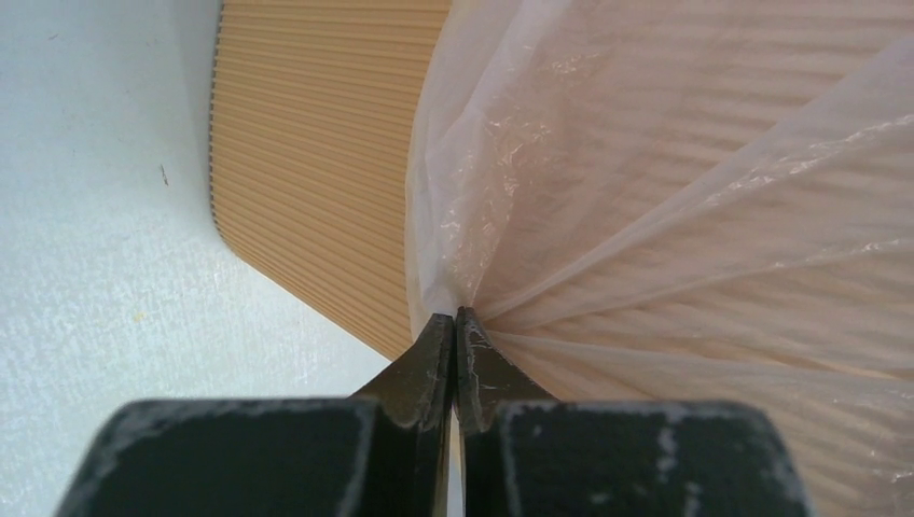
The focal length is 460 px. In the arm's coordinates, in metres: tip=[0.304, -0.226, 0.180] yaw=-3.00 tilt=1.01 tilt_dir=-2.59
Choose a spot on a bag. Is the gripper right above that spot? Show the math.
Bag: at (661, 177)
Where the gripper would land: (454, 315)
Error right in the image: about 0.019 m
Error up in the image: about 0.051 m
Image right, in the arm's axes = (cos(yaw), sin(yaw)) = (cos(-3.00), sin(-3.00)) = (-0.990, -0.141)
Image up, in the arm's axes = (-sin(yaw), cos(yaw)) = (0.141, -0.990)
Move = error right * image right + error up * image up = 0.019 * (-0.990, -0.141) + 0.051 * (0.141, -0.990) = (-0.012, -0.053) m
Target = tip + move = (0.304, -0.226) + (-0.012, -0.053) = (0.292, -0.279) m
Distance to move = sqrt((-0.012)^2 + (-0.053)^2) = 0.054 m
Lined up (within 0.02 m)? 0.054 >= 0.02, so no
